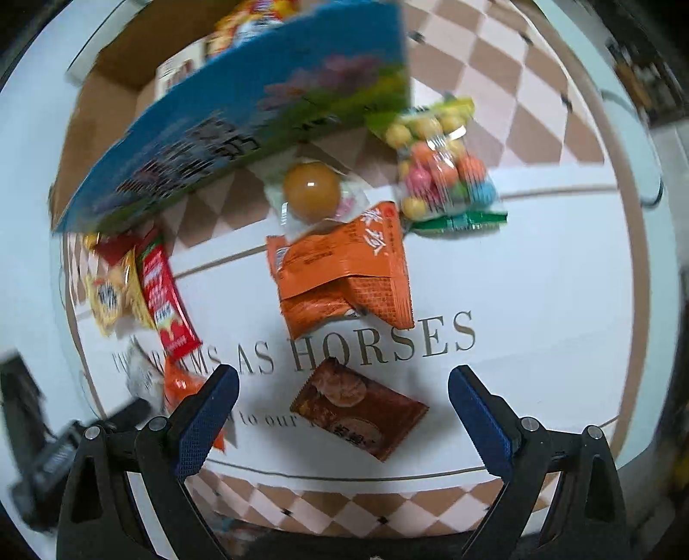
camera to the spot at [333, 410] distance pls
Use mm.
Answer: 197 millimetres
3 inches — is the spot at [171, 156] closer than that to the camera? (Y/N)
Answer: N
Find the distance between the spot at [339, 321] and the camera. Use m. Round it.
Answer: 0.19 metres
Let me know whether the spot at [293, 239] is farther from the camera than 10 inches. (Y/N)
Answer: N
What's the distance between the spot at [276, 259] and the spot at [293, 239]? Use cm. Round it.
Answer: 2 centimetres
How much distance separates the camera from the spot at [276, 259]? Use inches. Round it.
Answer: 8 inches
